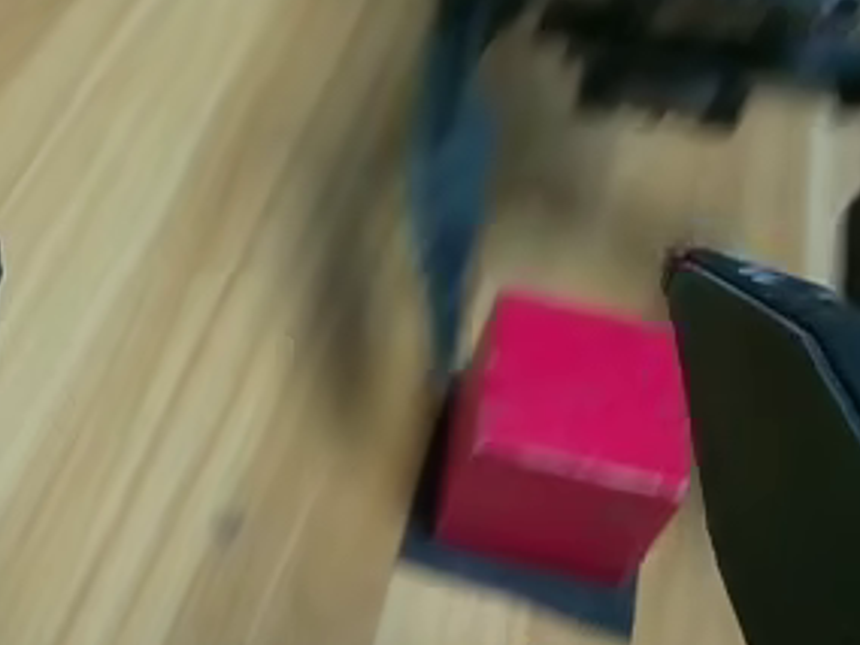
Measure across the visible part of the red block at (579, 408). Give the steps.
Real size ≈ 5.3 cm
Edge pixels: (542, 567), (601, 316)
Apparent size = √((601 - 542)² + (567 - 316)²) = 258 px
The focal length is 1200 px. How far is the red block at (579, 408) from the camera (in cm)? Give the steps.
Depth = focal length · real size / apparent size = 1200 · 5.3 / 258 = 24.7 cm
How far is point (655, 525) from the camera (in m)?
0.229
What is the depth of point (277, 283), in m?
0.298
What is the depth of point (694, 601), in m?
0.247
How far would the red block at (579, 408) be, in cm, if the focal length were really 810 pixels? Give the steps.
Depth = focal length · real size / apparent size = 810 · 5.3 / 258 = 16.6 cm
